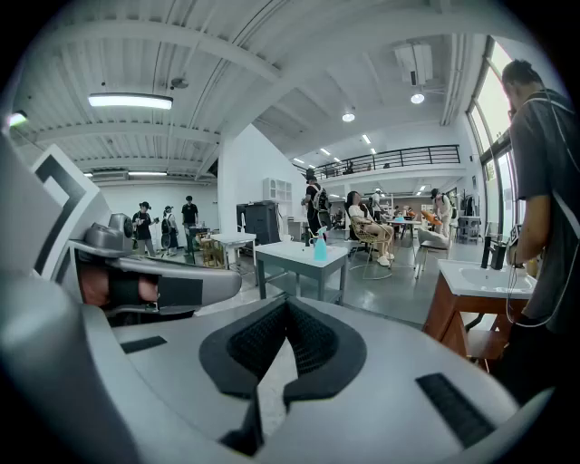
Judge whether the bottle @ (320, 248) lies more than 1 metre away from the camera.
no
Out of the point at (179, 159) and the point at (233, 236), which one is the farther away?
point at (179, 159)
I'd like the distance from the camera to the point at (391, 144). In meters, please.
4.39
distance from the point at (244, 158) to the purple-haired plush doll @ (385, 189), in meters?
not in view
